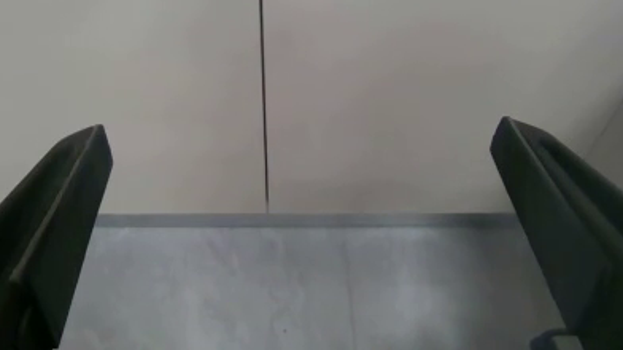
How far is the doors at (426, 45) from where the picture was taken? Roughly 51.5 cm.
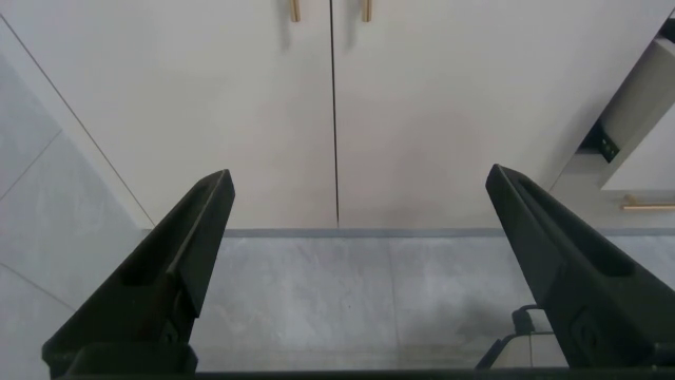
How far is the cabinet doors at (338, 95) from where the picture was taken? Roughly 47.4 cm.
